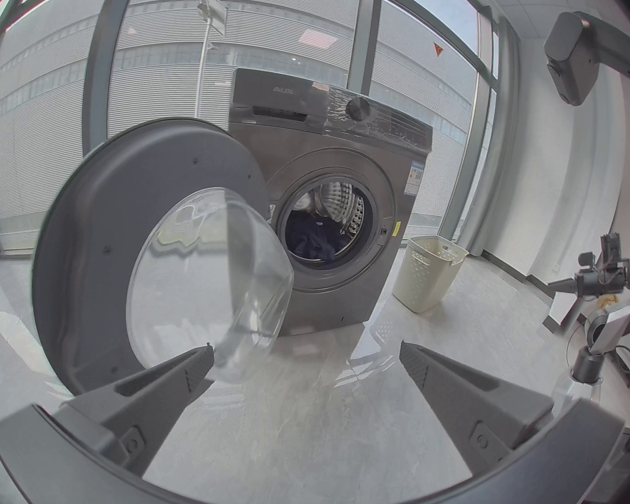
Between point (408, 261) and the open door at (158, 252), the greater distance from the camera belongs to point (408, 261).
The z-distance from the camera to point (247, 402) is 495 mm.
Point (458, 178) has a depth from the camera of 1716 mm.
